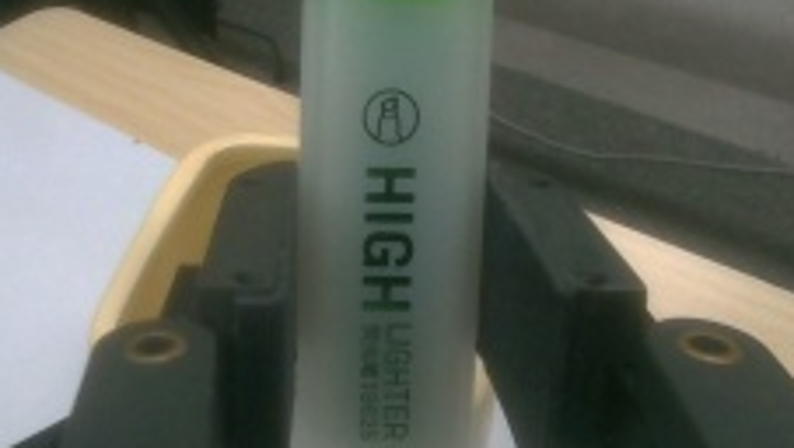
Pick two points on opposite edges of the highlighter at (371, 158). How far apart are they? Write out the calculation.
Actual size: about 2.2 cm
Edge pixels: (302, 157), (484, 162)
Size in the image = sqrt((484 - 302)^2 + (162 - 157)^2) = 182 px
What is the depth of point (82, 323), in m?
0.299
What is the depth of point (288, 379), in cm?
7.7
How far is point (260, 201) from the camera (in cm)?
9.4
